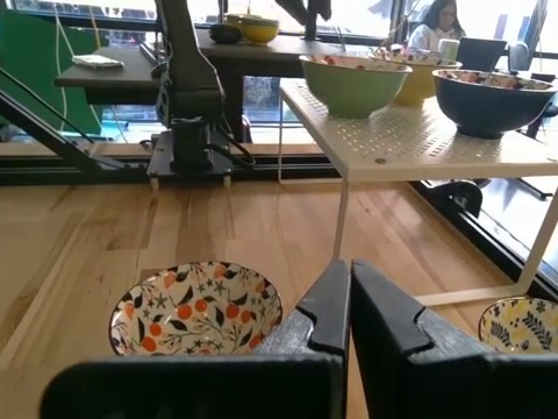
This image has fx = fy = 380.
(1) Tell me how far into the scene pixel column 51, row 85 sits, measured from the camera. Use feet.
Solution: 9.6 ft
(2) Estimate the extra distance from the camera to pixel column 1, row 48 compared with pixel column 473, row 63. Use feet.
Solution: 2.2 ft
(3) which one is more distant pixel column 179, row 99 or pixel column 508, row 199
Solution: pixel column 508, row 199
(4) Looking at this photo, what's the depth of pixel column 535, row 49? Use feet.
Solution: 10.6 ft
(5) how far pixel column 473, row 63 from pixel column 64, row 22
Use feet.
Solution: 9.7 ft
(6) From where this photo was taken, how far away is pixel column 64, row 22? Use feet.
Solution: 9.8 ft
